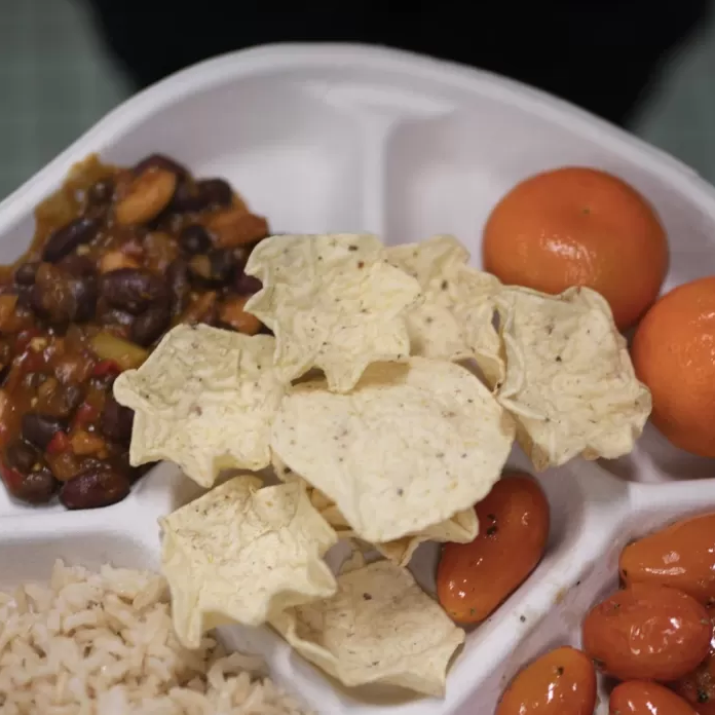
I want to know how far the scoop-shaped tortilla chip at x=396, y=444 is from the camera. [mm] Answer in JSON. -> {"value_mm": 435}
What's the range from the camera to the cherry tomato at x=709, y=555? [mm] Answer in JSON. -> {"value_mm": 452}
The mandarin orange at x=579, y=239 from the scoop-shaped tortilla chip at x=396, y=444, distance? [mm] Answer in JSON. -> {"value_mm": 78}
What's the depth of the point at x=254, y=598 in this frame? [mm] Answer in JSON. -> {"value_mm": 433}
